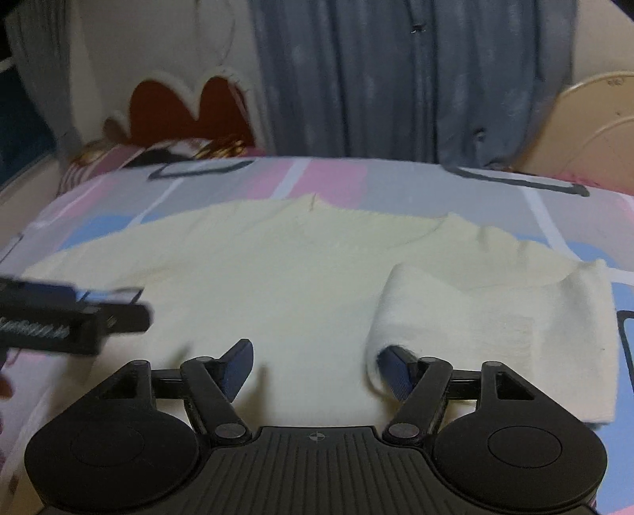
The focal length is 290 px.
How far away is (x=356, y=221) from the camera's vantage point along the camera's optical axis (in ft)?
0.862

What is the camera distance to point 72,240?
1.204 ft

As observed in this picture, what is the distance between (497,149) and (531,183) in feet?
2.537

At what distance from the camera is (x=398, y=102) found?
993 mm

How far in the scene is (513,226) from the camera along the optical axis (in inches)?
9.00

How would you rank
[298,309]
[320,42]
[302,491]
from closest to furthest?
[302,491] < [298,309] < [320,42]

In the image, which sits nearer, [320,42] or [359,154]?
[320,42]

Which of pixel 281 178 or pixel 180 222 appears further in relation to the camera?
pixel 281 178

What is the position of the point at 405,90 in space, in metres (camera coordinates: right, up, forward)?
(0.386, 0.729, 0.954)

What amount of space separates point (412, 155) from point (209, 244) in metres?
1.093

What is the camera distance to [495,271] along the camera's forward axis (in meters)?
0.195

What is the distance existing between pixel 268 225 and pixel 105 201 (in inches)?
15.75

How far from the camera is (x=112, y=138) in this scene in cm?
164.0

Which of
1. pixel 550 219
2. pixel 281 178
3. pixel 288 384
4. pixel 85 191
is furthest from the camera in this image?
pixel 85 191

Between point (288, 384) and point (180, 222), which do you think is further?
point (180, 222)

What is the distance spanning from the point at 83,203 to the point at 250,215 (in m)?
0.445

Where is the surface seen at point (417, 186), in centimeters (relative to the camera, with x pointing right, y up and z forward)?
(12.6, 10.1, 31.0)

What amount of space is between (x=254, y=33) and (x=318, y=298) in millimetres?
1451

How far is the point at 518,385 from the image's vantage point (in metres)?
0.067

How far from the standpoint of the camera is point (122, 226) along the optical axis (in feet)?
1.205

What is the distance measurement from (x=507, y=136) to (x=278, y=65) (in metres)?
0.967

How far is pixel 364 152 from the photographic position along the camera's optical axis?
1.163 m

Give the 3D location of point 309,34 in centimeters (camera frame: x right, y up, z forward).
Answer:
(1.0, 96.3, 89.1)
